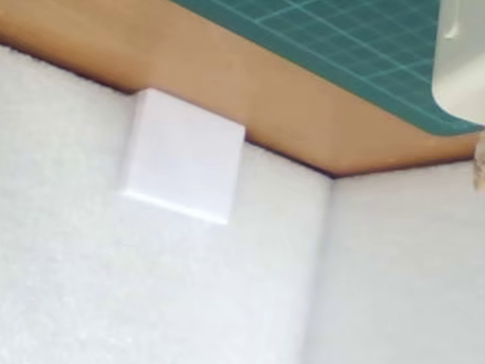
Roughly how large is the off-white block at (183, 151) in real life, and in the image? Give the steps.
Actual span ≈ 7.0 cm
Edge pixels: (173, 210), (192, 105)
Span in the image = sqrt((192 - 173)^2 + (210 - 105)^2) = 107 px
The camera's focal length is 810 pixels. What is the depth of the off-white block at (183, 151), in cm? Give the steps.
Distance from the camera = focal length * actual span / span in the image = 810 * 7.0 / 107 = 53.0 cm
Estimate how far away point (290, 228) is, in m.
0.60
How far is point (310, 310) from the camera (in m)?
0.61
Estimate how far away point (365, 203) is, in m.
0.61
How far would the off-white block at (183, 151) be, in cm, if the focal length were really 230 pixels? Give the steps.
Distance from the camera = focal length * actual span / span in the image = 230 * 7.0 / 107 = 15.0 cm
